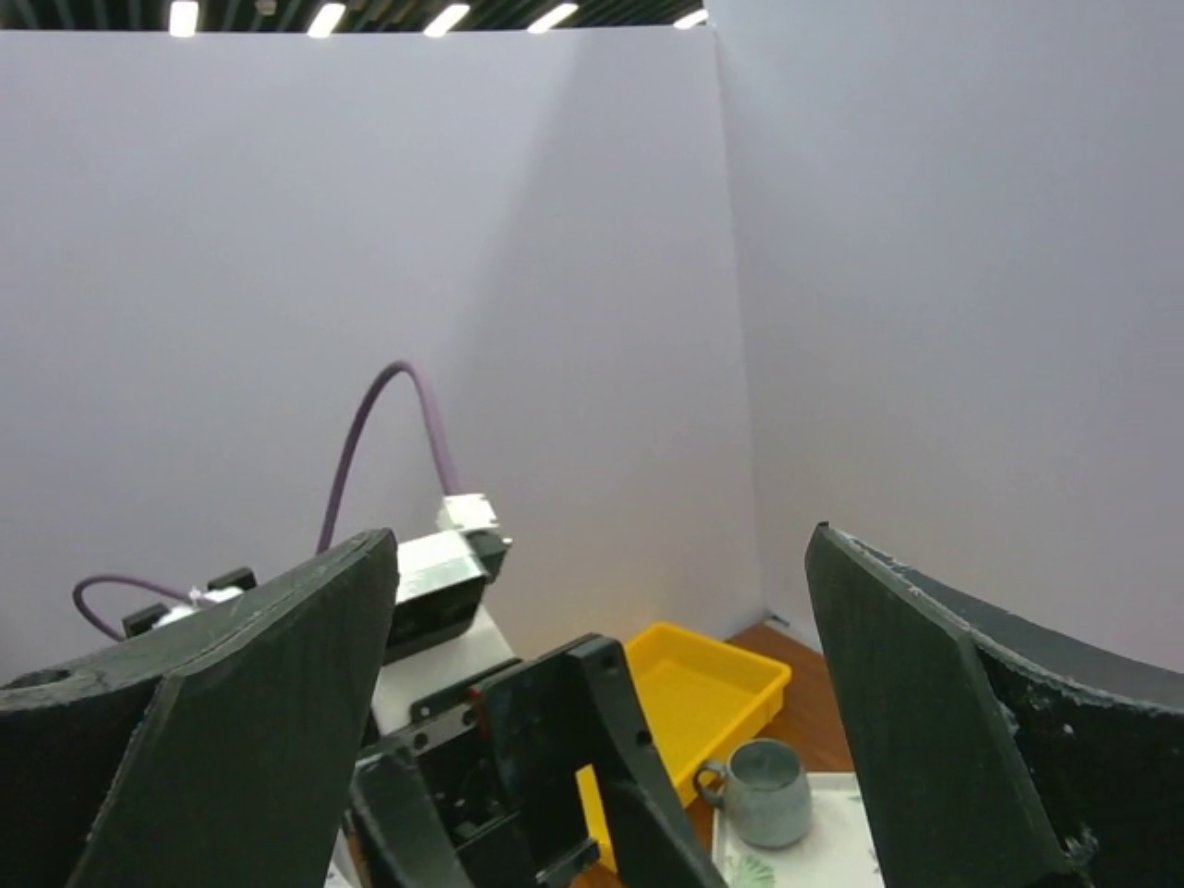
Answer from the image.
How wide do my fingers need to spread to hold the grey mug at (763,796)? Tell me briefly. Around 4 inches, I'd say.
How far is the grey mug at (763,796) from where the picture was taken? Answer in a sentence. I'd estimate 30 inches.
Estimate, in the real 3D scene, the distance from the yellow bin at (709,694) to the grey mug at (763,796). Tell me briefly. Around 12 inches, point to point.
